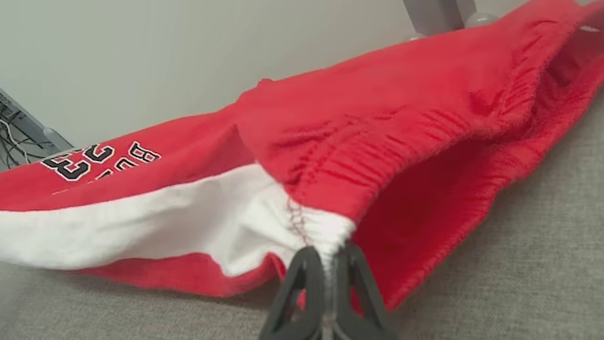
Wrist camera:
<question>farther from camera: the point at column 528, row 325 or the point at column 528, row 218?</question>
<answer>the point at column 528, row 218</answer>
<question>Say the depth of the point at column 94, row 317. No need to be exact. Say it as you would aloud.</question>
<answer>two hundred fifty-three millimetres</answer>
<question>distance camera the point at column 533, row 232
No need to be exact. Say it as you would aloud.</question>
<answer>one hundred forty-six millimetres</answer>
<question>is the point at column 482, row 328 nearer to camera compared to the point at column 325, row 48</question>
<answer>yes</answer>
